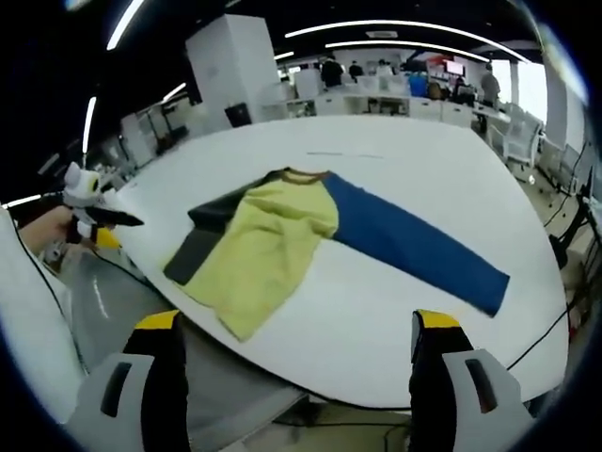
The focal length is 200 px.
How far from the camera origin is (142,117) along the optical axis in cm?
377.8

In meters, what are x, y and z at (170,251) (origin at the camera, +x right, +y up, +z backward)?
(-0.288, -0.058, -0.385)

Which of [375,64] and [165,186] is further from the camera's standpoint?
[375,64]

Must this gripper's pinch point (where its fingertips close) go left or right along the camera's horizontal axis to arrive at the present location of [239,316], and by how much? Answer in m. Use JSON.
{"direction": "left", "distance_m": 0.089}

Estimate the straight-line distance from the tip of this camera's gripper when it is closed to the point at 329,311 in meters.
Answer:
0.12

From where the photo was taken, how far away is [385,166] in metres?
0.47

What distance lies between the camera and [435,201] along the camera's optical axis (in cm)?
33.6

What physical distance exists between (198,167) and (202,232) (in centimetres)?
55.8

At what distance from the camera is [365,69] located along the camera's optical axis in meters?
4.49

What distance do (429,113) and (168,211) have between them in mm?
2455

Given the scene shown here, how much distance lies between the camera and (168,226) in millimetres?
472

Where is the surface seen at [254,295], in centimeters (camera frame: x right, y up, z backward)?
(-6.1, -9.7, -26.4)

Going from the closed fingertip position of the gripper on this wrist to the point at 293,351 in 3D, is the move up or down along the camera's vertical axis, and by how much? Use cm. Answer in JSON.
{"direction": "down", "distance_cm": 9.1}

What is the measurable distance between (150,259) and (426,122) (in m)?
1.22

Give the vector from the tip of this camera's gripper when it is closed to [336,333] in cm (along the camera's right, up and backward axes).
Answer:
(3.4, -7.0, -7.9)

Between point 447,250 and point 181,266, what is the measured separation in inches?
18.65

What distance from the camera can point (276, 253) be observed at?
1.037 ft

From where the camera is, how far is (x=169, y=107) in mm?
4225

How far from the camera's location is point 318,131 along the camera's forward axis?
813mm

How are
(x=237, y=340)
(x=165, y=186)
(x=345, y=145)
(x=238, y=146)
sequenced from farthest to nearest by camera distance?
(x=238, y=146)
(x=165, y=186)
(x=345, y=145)
(x=237, y=340)

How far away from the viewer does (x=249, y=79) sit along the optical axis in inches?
90.78

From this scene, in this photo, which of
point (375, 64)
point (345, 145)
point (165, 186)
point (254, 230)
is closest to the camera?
point (254, 230)

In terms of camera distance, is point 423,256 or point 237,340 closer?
point 237,340

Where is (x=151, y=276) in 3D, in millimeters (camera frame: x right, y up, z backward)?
(-315, -108, -337)

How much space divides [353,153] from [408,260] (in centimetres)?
41.8

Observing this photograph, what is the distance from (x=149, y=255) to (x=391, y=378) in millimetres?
539
